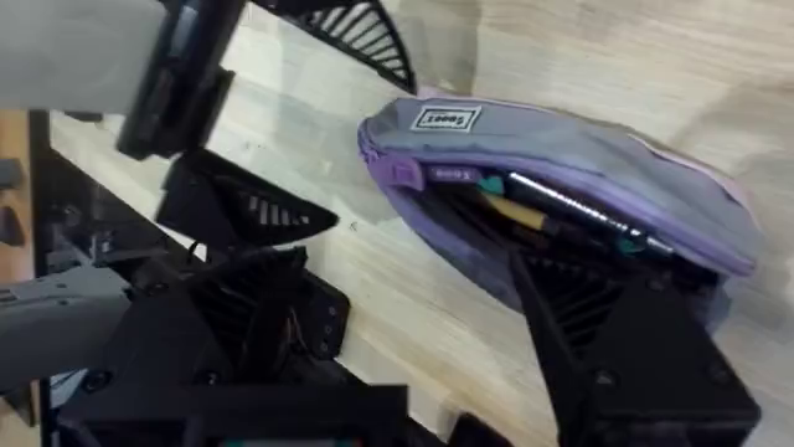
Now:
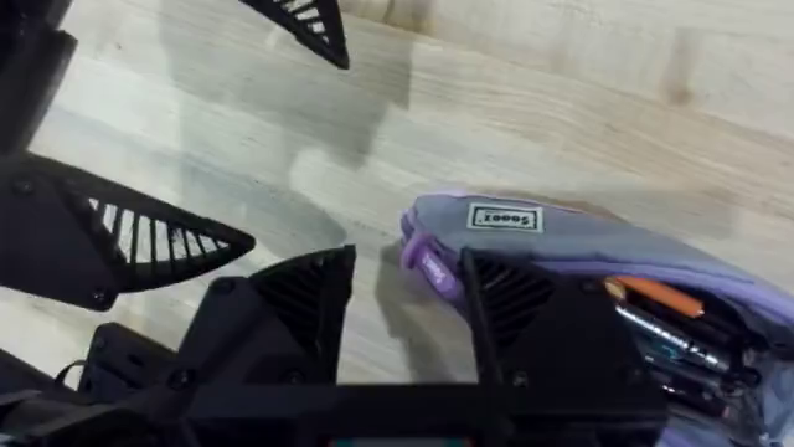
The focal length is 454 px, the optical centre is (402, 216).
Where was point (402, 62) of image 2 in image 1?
out of view
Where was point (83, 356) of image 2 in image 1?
hidden
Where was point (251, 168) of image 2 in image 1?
[289, 87]
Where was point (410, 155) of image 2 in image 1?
hidden
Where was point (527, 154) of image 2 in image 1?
[503, 47]
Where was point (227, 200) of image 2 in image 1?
[277, 116]
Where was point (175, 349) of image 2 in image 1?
hidden
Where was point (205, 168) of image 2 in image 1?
[260, 90]
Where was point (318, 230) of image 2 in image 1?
[339, 137]
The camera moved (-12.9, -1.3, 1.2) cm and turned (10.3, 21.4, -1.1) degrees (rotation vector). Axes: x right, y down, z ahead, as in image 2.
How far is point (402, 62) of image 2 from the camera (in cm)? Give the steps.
Match in image 1: out of view, so can't triangulate
Depth ≈ 31.7 cm
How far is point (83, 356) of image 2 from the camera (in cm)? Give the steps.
Match in image 1: hidden, so can't triangulate
Depth ≈ 38.2 cm
